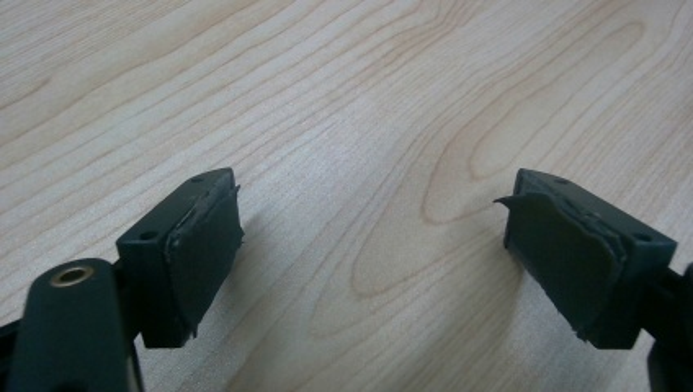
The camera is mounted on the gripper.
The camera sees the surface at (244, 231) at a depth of 0.106 m.
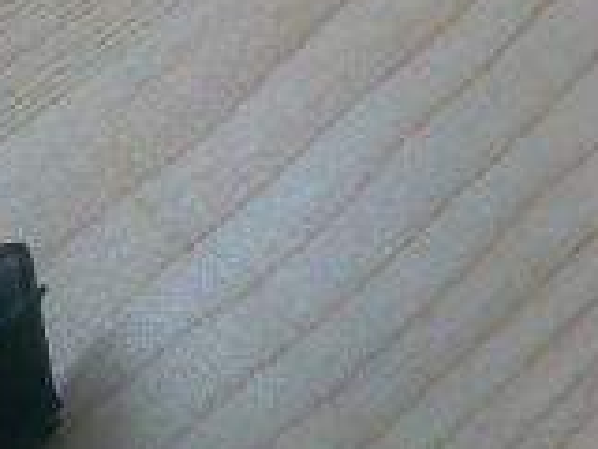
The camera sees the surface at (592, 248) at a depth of 0.101 m.
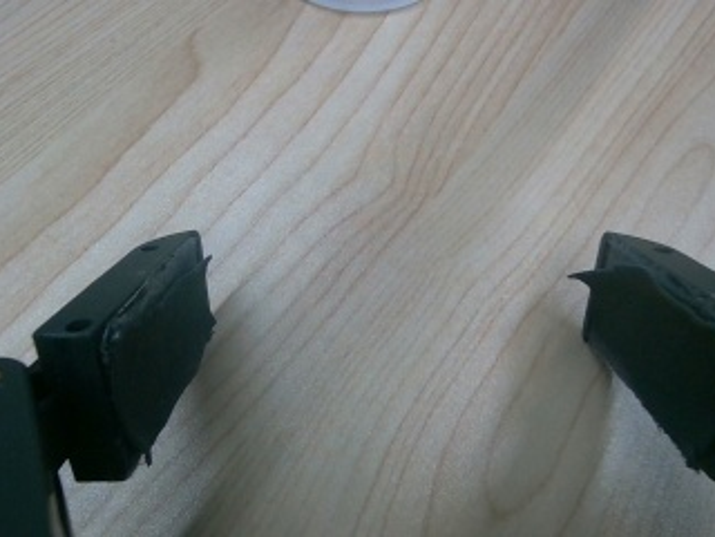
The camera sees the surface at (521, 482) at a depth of 0.090 m.
